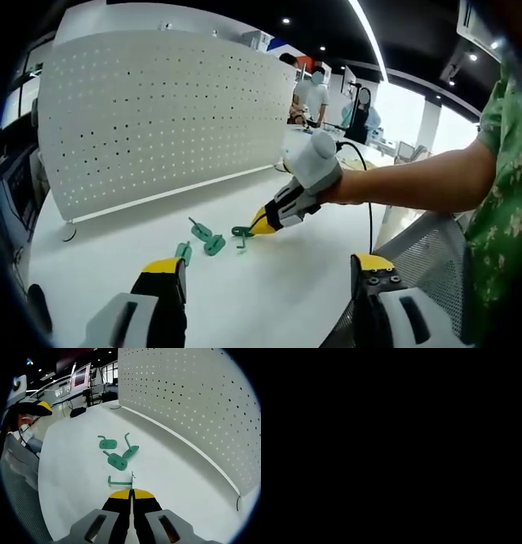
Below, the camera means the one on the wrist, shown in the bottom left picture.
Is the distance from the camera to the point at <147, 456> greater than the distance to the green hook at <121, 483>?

Yes

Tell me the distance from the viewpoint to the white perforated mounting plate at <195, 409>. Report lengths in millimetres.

154 millimetres

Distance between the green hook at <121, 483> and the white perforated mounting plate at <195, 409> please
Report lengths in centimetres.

23.8 centimetres

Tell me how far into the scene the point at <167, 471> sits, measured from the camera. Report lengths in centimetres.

16.1 centimetres

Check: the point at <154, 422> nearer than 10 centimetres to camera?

No

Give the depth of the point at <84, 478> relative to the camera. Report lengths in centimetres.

14.4 centimetres

